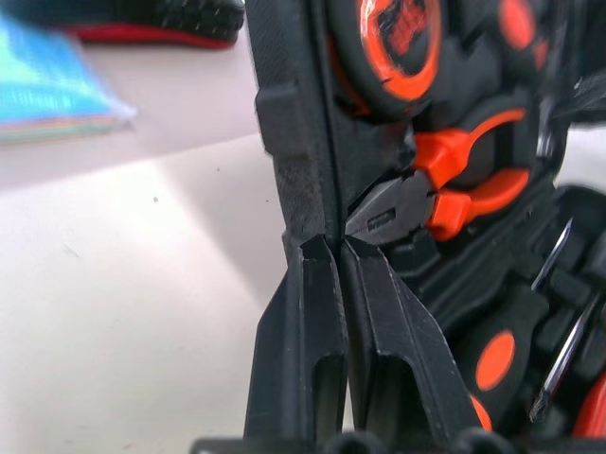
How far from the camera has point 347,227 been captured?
112 millimetres

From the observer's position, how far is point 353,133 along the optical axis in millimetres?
109

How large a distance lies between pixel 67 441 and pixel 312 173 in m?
0.108

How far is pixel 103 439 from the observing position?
0.371 feet

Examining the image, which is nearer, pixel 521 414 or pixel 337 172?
pixel 337 172

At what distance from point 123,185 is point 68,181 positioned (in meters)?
0.029

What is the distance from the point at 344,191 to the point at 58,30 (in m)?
0.367

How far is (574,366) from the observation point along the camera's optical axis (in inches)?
5.40

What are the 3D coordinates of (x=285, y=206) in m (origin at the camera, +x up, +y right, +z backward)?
(0.006, -0.005, -0.106)

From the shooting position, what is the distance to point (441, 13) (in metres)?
0.124

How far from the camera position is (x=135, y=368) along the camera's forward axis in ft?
0.432

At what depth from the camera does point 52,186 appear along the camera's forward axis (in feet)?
0.647

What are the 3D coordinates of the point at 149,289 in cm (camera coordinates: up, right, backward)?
(-2.6, -6.5, -15.8)

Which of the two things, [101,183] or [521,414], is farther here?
[101,183]

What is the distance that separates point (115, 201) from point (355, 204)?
0.142 m

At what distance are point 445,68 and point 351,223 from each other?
0.065 m

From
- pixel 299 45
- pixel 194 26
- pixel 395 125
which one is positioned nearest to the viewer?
pixel 299 45

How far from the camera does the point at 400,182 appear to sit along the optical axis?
0.123 m

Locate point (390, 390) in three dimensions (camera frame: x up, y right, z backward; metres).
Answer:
(-0.027, 0.015, -0.062)

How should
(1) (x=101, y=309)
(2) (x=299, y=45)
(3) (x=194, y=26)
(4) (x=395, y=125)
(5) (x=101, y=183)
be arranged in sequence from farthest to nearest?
1. (3) (x=194, y=26)
2. (5) (x=101, y=183)
3. (1) (x=101, y=309)
4. (4) (x=395, y=125)
5. (2) (x=299, y=45)

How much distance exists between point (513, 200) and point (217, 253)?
139 millimetres

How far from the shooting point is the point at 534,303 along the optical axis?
0.148m

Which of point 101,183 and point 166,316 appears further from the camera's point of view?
point 101,183
